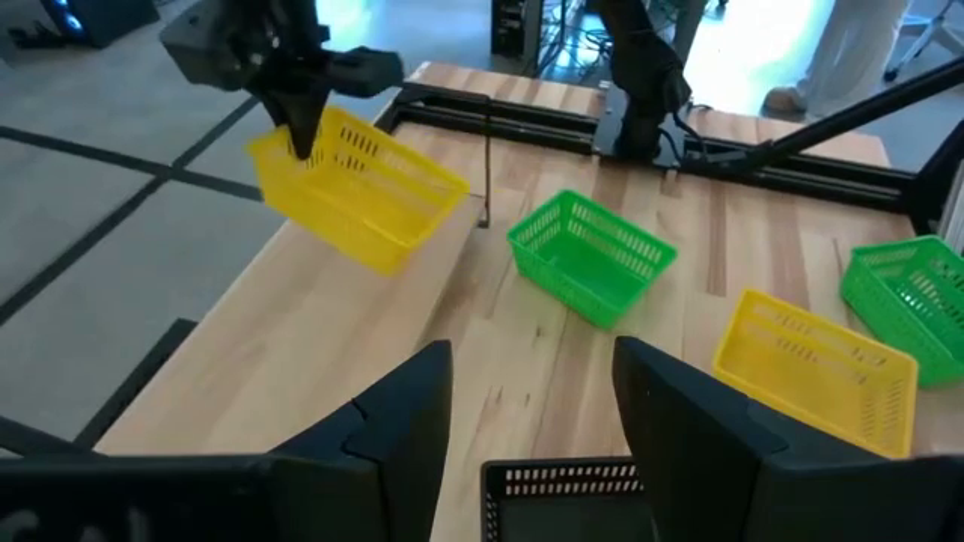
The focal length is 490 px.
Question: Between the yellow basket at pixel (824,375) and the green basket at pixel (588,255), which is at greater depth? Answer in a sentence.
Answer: For the yellow basket at pixel (824,375) versus the green basket at pixel (588,255), the deeper object is the green basket.

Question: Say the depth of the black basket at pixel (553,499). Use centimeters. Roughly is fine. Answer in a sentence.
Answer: Relative to the camera, the black basket at pixel (553,499) sits at a depth of 40 centimeters.

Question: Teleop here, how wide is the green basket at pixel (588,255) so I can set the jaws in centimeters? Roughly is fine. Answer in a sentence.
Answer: The width of the green basket at pixel (588,255) is 15 centimeters.

